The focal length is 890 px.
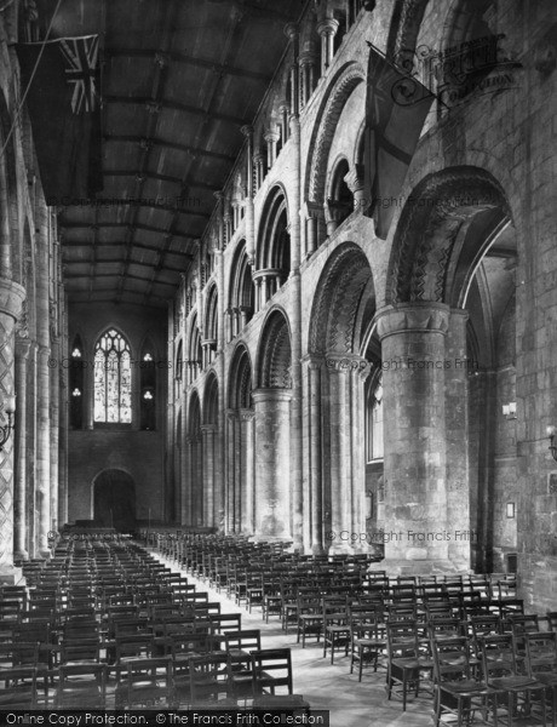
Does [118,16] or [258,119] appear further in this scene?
[258,119]

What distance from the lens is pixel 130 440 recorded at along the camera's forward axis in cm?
5956

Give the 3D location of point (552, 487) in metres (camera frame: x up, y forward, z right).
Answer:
(-1.80, 12.93, 3.99)

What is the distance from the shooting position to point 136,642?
383 inches

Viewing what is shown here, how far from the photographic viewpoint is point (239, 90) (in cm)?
3269

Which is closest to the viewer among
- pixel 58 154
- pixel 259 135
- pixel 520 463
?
pixel 520 463

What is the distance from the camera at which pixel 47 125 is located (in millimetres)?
18172

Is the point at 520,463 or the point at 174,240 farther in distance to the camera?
the point at 174,240

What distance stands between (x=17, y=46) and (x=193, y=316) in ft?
107

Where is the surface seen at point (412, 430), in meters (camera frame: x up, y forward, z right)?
(-1.46, 19.28, 2.90)

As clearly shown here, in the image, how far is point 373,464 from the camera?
4088 centimetres

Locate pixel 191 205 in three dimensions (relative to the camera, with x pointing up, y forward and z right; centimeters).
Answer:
(764, 4300, -419)

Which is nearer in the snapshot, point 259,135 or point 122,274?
point 259,135

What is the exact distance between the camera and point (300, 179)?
2802 centimetres

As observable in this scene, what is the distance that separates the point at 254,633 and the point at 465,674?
2442 millimetres

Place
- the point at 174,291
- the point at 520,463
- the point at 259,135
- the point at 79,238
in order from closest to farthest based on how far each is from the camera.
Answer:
1. the point at 520,463
2. the point at 259,135
3. the point at 79,238
4. the point at 174,291

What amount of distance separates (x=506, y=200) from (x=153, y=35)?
1714cm

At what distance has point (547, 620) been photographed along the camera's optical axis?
1153 cm

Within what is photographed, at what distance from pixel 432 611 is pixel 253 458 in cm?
2618

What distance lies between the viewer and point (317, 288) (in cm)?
2591

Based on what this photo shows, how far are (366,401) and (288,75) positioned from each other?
17.5 metres

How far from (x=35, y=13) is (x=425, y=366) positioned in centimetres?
1486

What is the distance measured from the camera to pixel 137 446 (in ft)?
196
